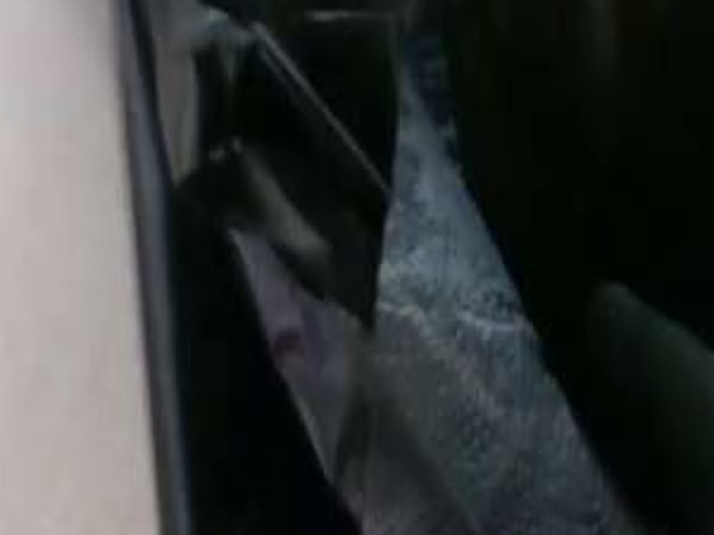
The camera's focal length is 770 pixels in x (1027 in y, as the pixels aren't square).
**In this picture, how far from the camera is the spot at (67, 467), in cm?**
22.5 cm

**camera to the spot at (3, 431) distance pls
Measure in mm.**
214 mm

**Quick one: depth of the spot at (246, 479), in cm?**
23.6 cm

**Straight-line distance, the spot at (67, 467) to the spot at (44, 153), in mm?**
77 mm

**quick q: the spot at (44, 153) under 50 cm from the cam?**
yes

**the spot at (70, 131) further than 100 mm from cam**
yes

